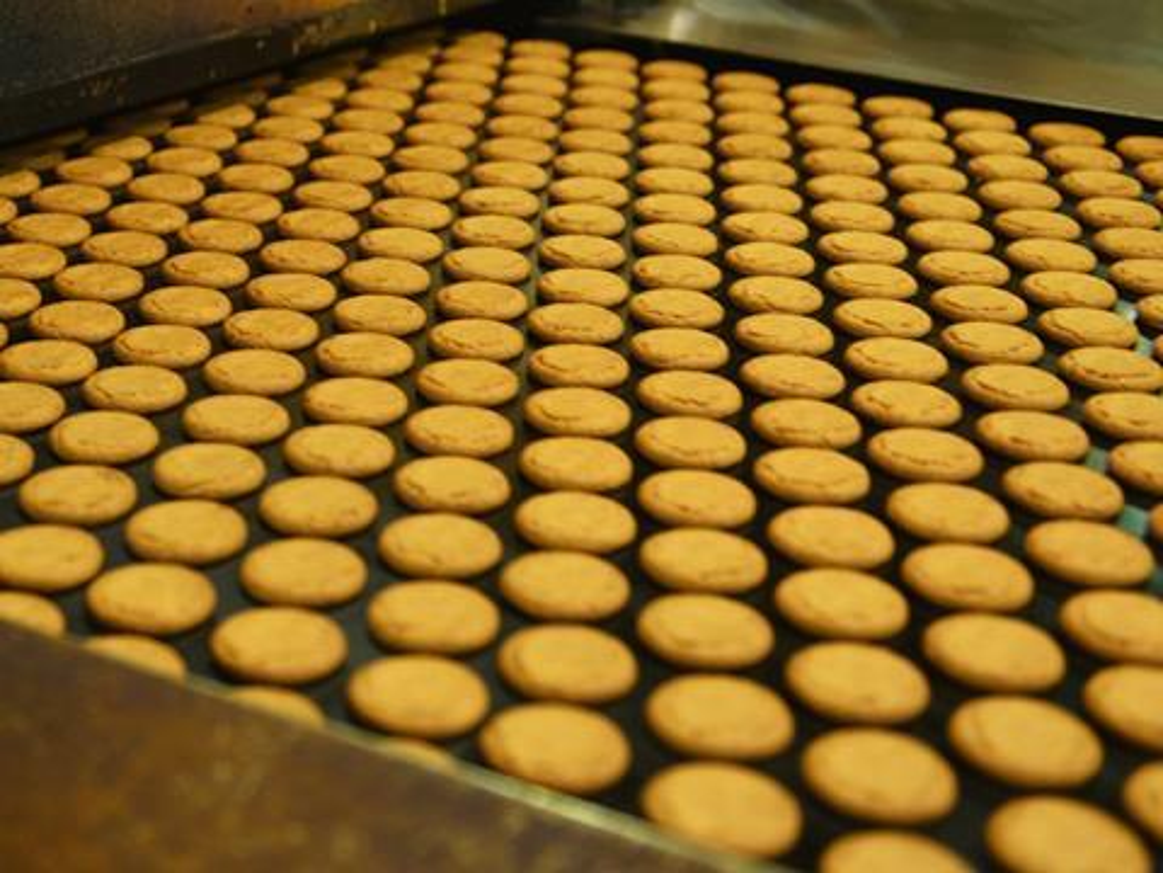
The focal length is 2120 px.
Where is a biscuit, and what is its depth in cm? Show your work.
Pixel: (723, 808)
Edge pixels: (643, 789), (800, 825)
Size in the image = √((800 - 643)² + (825 - 789)²) = 161 px
True size ≈ 5.7 cm
Depth = focal length · true size / size in the image = 2120 · 5.7 / 161 = 75.1 cm
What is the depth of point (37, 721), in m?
0.697
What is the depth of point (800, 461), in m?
0.948
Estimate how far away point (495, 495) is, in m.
0.914
